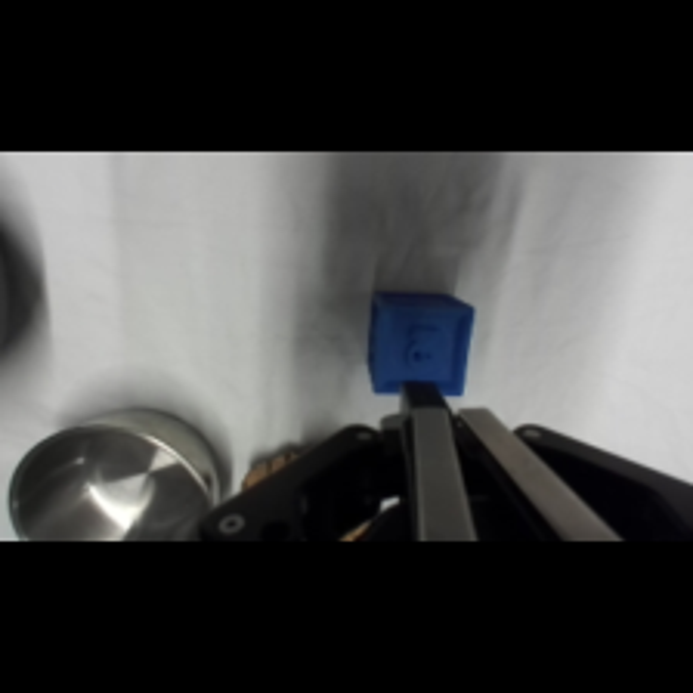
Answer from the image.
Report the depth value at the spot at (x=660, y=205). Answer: Approx. 25.0 centimeters.
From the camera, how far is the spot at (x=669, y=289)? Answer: Approx. 26.6 centimeters.
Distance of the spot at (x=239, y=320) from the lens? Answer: Approx. 26.3 centimeters.
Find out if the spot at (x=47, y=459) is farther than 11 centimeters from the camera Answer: Yes.
